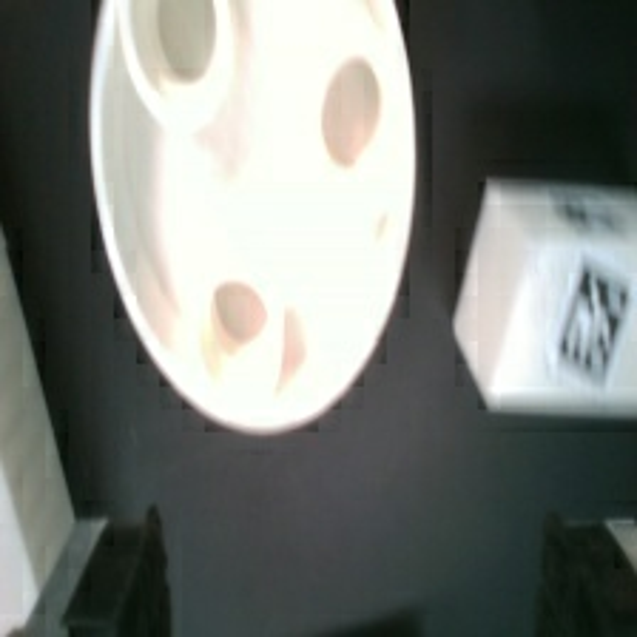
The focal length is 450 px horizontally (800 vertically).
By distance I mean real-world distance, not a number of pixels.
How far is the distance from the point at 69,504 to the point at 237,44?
13.2 cm

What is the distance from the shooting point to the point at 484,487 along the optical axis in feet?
0.67

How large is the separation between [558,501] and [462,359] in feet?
0.22

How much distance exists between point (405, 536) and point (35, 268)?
16.7 centimetres

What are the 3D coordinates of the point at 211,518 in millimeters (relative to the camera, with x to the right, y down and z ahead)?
(-49, 51, 199)

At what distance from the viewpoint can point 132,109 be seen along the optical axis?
6.11 inches

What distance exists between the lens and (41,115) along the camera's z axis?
6.38 inches

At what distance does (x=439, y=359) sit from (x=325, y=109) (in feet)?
0.25

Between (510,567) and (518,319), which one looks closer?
(518,319)

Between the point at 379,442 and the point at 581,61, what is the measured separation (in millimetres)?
115

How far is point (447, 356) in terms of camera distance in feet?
0.63

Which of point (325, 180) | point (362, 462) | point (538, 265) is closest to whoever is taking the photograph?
point (538, 265)

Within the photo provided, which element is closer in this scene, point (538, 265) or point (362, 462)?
point (538, 265)

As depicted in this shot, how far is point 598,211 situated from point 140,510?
0.20 m

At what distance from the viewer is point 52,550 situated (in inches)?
7.17

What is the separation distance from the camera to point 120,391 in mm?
185

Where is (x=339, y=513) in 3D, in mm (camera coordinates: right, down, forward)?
(8, 51, 203)

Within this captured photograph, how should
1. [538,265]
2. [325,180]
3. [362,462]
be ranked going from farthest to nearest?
1. [362,462]
2. [325,180]
3. [538,265]

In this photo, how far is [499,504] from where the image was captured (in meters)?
0.21

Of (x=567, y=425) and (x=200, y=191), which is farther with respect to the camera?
(x=567, y=425)

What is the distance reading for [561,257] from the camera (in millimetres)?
147

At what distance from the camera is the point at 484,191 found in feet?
0.58

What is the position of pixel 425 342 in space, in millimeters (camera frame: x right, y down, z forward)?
(43, 7, 189)
